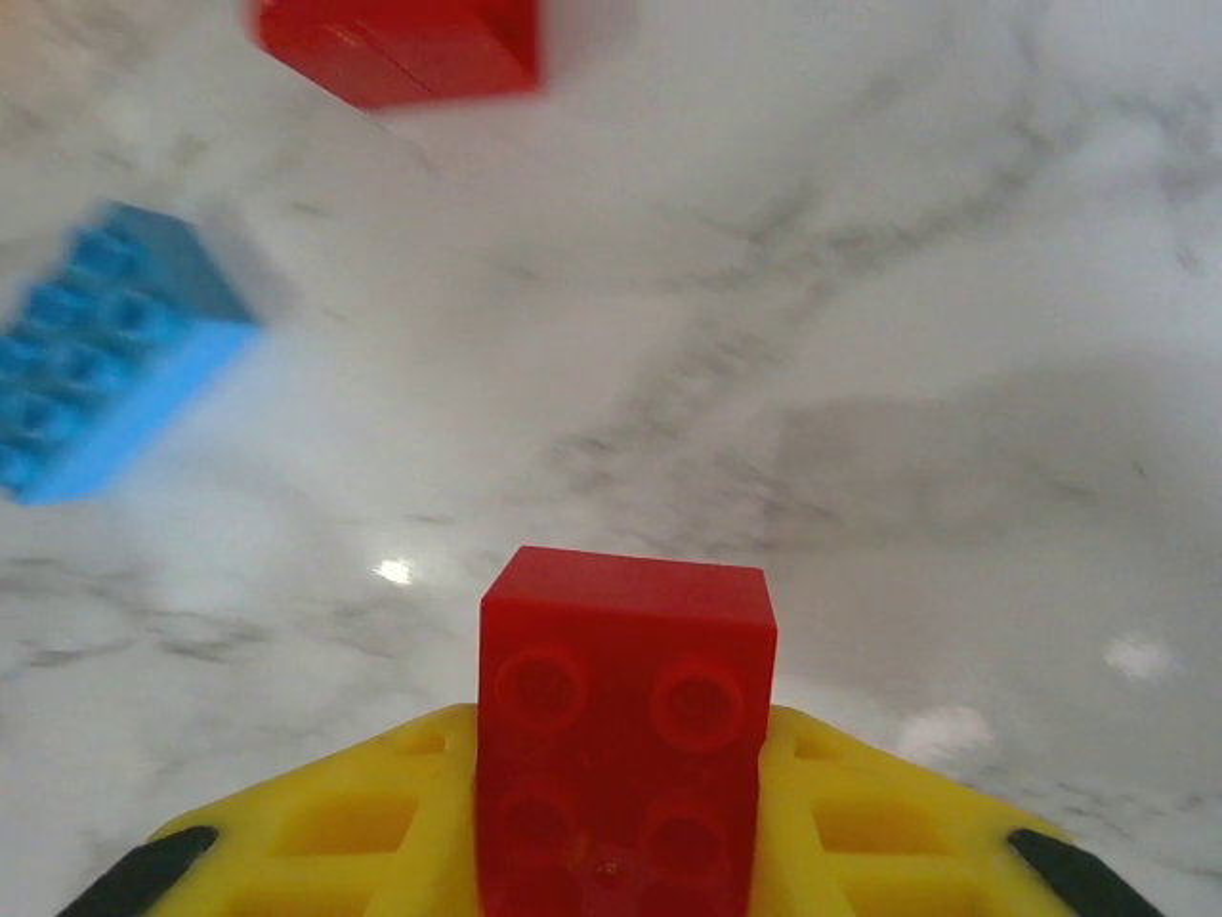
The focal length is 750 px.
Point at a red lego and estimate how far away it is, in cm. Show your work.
Position in the image: (625, 667)
Edges: (479, 731), (762, 739)
Size in pixels = √((762 - 479)² + (739 - 731)²) = 283 px
True size ≈ 2.9 cm
Depth = focal length × true size / size in pixels = 750 × 2.9 / 283 = 7.7 cm
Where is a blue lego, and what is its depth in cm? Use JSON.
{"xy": [117, 339], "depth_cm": 14.8}
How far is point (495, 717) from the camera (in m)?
0.077
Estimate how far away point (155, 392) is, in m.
0.156
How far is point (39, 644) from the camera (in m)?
0.188
